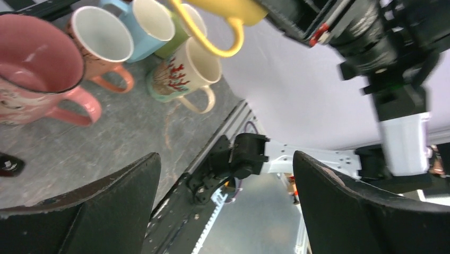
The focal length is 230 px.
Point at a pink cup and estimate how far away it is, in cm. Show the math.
Location: (41, 57)
Opposite edges: (50, 23), (50, 117)
Size in the image = 117 − 23 = 94 px
Physical size ≈ 11.6 cm
Distance = focal length × physical size ÷ size in the image = 230 × 11.6 ÷ 94 = 28.4 cm
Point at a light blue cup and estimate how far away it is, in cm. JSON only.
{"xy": [146, 18], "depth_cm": 41.4}
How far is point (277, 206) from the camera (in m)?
0.78
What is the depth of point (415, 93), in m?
0.27
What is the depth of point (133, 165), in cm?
11.5
